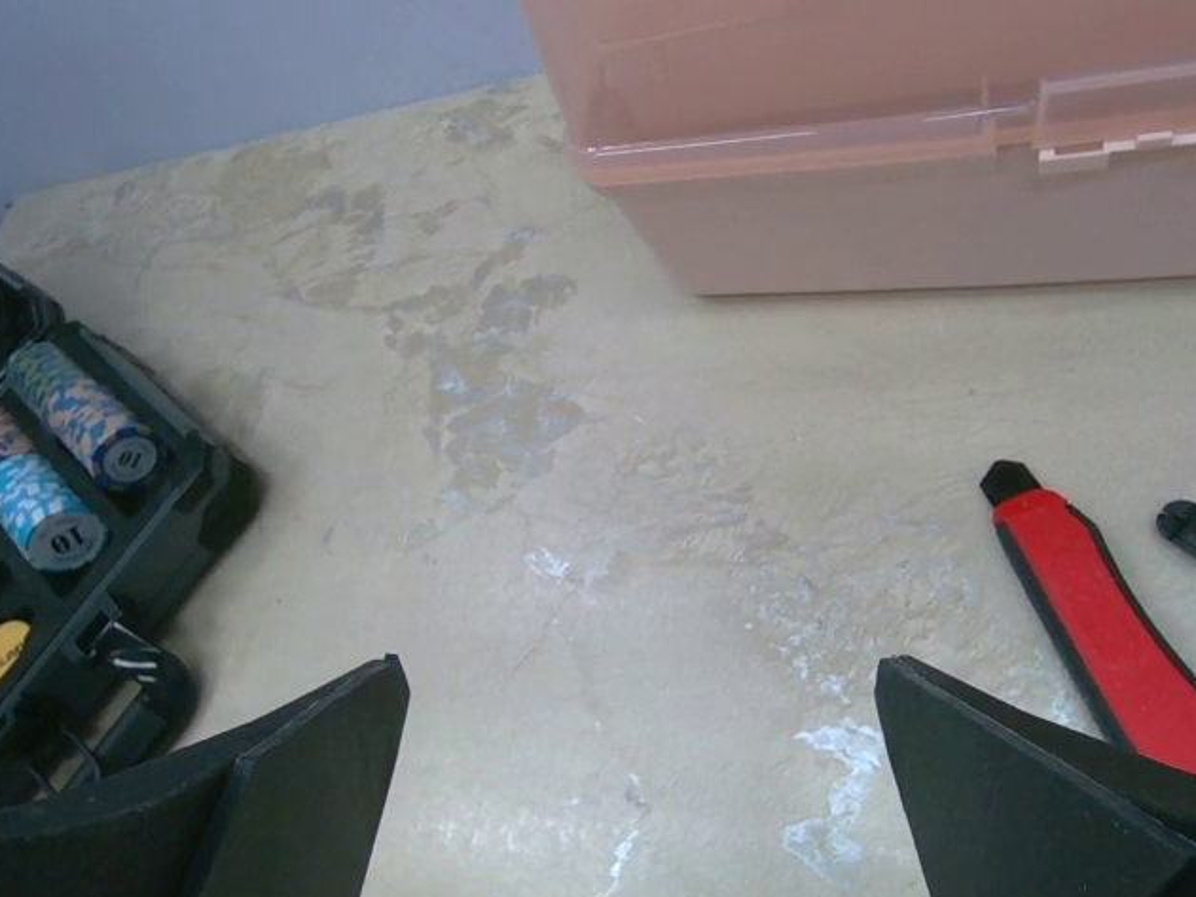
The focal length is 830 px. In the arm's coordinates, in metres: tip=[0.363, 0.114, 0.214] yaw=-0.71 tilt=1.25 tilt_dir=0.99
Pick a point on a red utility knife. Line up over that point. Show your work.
Red utility knife: pixel (1160, 715)
Where the gripper would land: (830, 791)
Error right in the picture: about 0.115 m
Error up in the picture: about 0.015 m
Picture right, in the arm's axes = (cos(yaw), sin(yaw)) = (cos(-0.71), sin(-0.71)) = (0.758, -0.652)
Picture up, in the arm's axes = (-sin(yaw), cos(yaw)) = (0.652, 0.758)
Move = error right * picture right + error up * picture up = 0.115 * (0.758, -0.652) + 0.015 * (0.652, 0.758) = (0.097, -0.064) m
Goal = tip + move = (0.363, 0.114) + (0.097, -0.064) = (0.460, 0.050) m
Length of the move = sqrt(0.097^2 + (-0.064)^2) = 0.116 m
Lined up before moving (within 0.02 m)? 0.116 >= 0.02, so no
